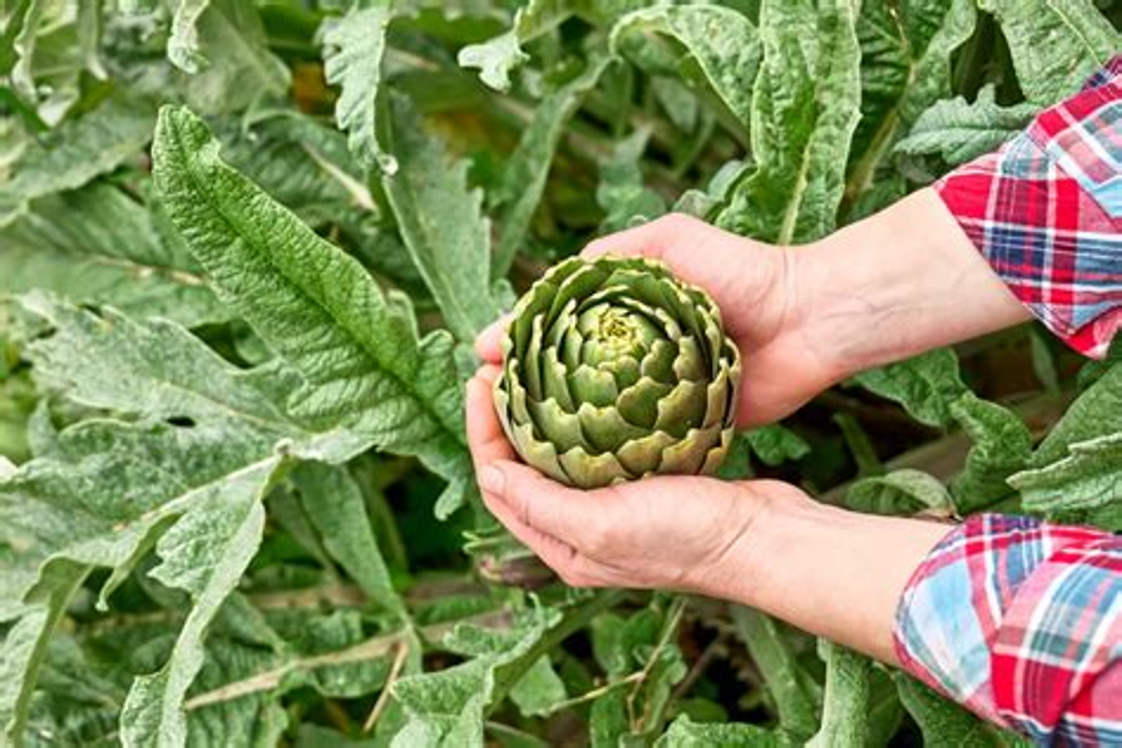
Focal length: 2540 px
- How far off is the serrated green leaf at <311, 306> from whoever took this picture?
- Maybe 41.9 in.
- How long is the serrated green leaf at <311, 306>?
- Approximately 7.9 in.
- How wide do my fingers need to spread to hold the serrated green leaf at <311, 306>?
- Looks like 2.0 in.
